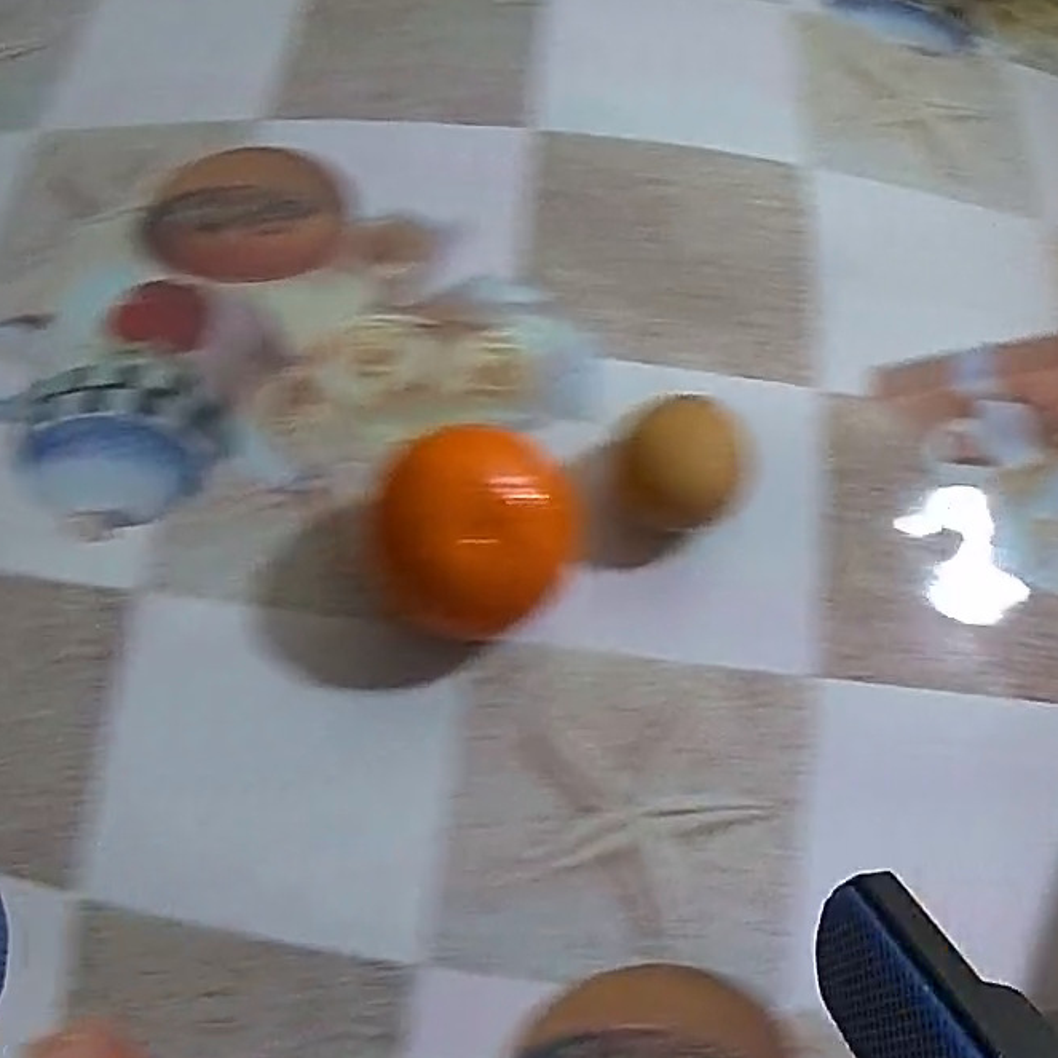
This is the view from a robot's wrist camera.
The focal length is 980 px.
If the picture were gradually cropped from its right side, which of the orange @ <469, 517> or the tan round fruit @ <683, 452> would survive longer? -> the orange
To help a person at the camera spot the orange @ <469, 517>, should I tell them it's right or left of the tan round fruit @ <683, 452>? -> left
